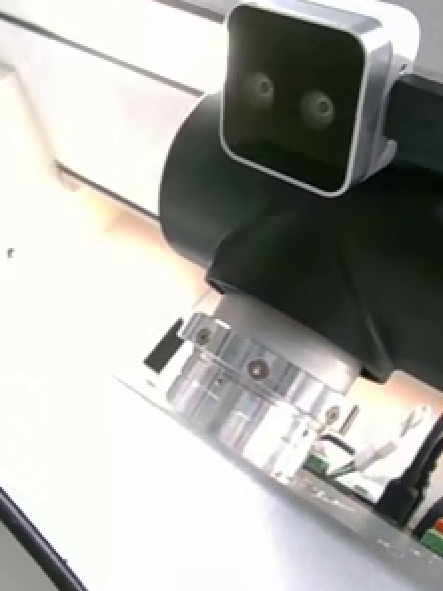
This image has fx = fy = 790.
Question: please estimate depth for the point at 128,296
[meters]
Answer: Around 3.267 m.

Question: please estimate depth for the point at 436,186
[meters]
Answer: Around 0.229 m.

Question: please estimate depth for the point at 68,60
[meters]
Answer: Around 2.902 m.

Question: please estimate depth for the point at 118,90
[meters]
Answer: Around 2.836 m.

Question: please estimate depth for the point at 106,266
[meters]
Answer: Around 3.395 m.

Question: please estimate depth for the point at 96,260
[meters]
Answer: Around 3.436 m.

